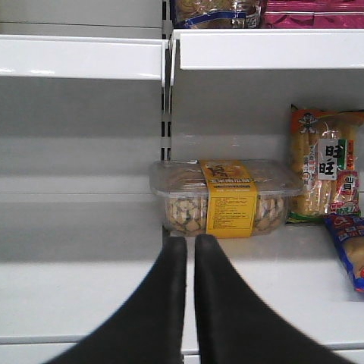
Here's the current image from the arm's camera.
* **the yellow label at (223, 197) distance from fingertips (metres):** 0.435
